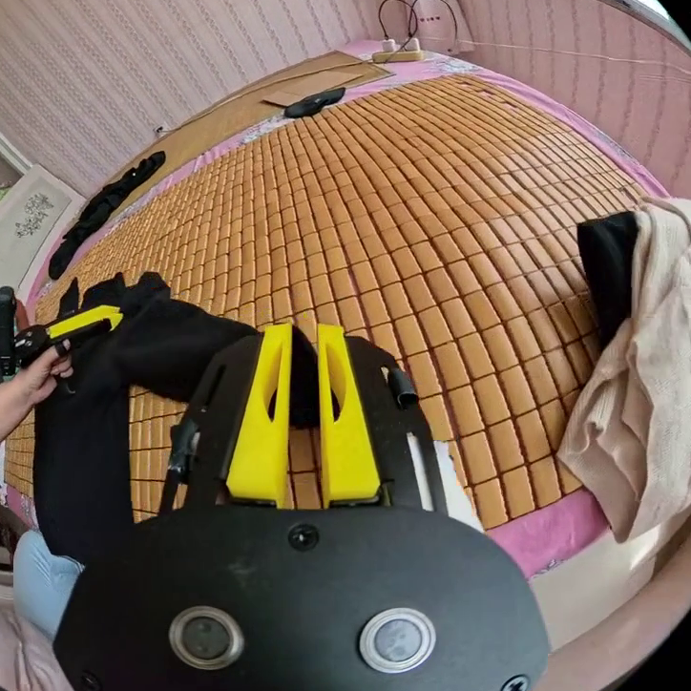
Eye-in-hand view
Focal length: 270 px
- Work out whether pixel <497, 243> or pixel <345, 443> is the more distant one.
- Pixel <497, 243>.
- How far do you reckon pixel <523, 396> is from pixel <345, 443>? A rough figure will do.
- About 18 centimetres.
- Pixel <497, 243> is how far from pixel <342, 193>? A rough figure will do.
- About 22 centimetres.
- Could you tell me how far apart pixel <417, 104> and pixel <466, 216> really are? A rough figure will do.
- About 38 centimetres.
